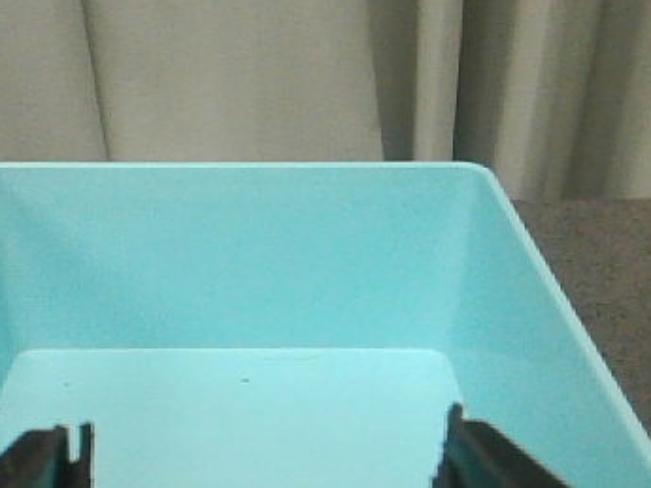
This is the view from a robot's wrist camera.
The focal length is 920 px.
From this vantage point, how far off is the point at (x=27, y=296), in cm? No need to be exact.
About 45 centimeters.
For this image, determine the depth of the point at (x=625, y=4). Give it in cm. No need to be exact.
Estimated at 64 centimeters.
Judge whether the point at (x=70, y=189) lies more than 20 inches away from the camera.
no
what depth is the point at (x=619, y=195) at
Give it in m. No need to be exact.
I'd estimate 0.69 meters.
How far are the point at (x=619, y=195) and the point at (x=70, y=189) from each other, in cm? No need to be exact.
I'd say 42 centimeters.
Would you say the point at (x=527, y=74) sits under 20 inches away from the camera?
no
